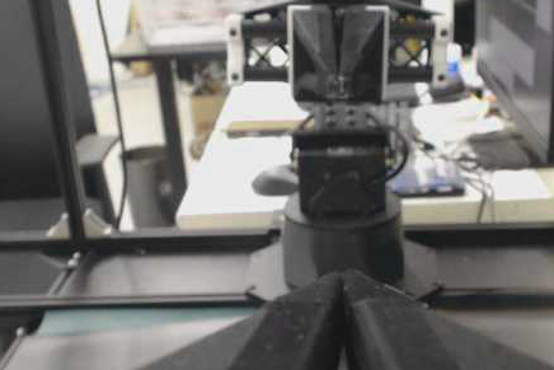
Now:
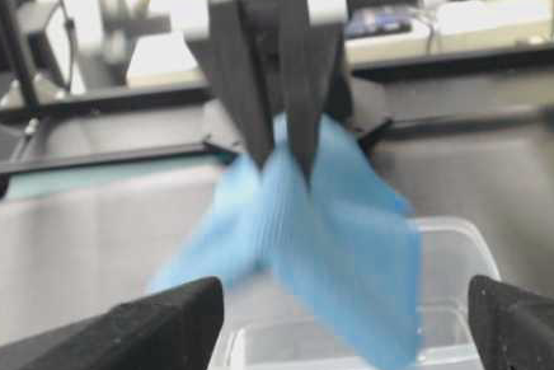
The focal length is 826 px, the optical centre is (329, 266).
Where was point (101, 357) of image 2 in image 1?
on the gripper
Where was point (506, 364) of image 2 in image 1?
on the gripper
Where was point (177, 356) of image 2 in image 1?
on the gripper
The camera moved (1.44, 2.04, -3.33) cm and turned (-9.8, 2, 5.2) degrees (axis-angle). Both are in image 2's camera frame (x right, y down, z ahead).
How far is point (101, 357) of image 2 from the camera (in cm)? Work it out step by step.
In image 1: it moves with the camera, so can't triangulate
Depth: about 10.2 cm
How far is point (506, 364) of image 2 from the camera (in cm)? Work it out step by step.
In image 1: it moves with the camera, so can't triangulate
Depth: about 13.2 cm
